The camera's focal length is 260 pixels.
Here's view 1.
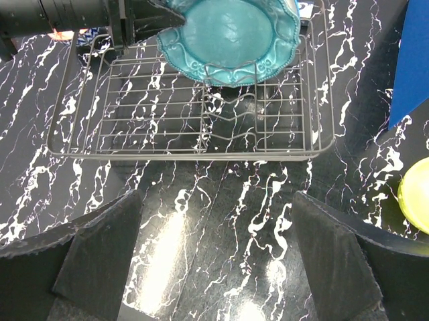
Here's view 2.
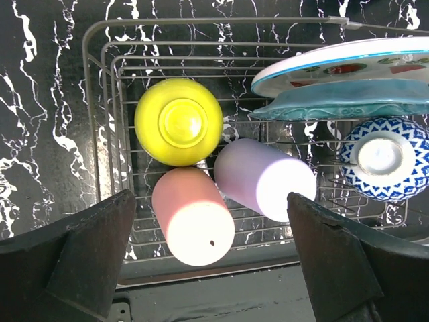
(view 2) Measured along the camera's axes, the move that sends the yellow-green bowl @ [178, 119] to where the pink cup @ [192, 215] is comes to 2.1 cm right, 9.1 cm down and 5.6 cm back.
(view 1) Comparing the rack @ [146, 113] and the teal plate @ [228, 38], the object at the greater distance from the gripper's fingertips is the rack.
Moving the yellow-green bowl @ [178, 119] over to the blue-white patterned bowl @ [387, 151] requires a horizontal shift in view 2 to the right.
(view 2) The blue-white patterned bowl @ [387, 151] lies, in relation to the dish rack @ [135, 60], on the right side of it in the image.
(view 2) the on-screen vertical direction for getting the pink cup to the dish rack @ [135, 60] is up
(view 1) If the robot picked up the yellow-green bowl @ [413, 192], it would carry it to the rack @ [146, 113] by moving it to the left in the frame.
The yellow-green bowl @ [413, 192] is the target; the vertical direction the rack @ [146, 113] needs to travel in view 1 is down.
